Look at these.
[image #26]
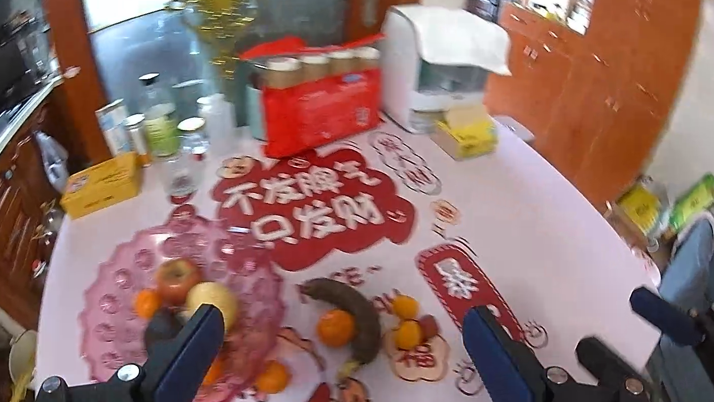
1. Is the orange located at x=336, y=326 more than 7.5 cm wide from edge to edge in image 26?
no
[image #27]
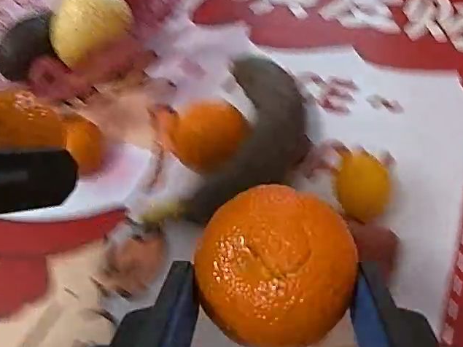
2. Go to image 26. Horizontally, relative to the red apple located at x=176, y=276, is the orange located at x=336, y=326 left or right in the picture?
right
